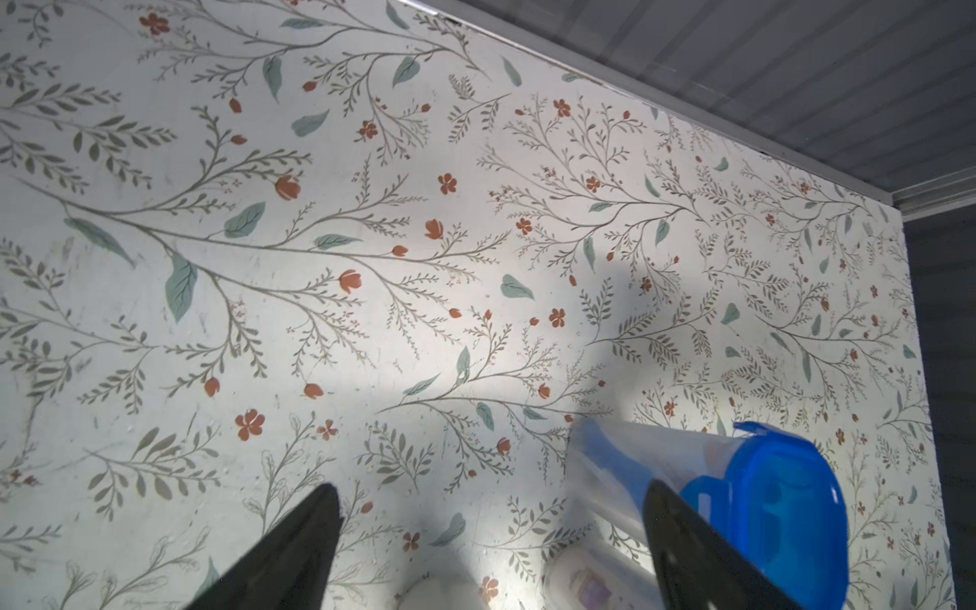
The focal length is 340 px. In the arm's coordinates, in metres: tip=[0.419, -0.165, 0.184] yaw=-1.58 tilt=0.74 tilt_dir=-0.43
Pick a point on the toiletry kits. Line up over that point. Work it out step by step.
Toiletry kits: pixel (585, 583)
Going straight down, the gripper lands at: (406, 425)
Offset right in the picture ≈ 0.117 m
Offset up in the picture ≈ -0.095 m
Picture right, in the arm's axes = (cos(yaw), sin(yaw)) = (cos(-1.58), sin(-1.58)) = (-0.009, -1.000)
Picture up, in the arm's axes = (-sin(yaw), cos(yaw)) = (1.000, -0.009)
Move = offset right × picture right + offset up × picture up = 0.117 × (-0.009, -1.000) + (-0.095) × (1.000, -0.009) = (-0.096, -0.116) m
Target = tip + move = (0.419, -0.165) + (-0.096, -0.116) = (0.323, -0.281) m
Distance to move = √((-0.096)² + (-0.116)²) = 0.151 m
Lined up already (within 0.02 m)? 0.151 ≥ 0.02, so no
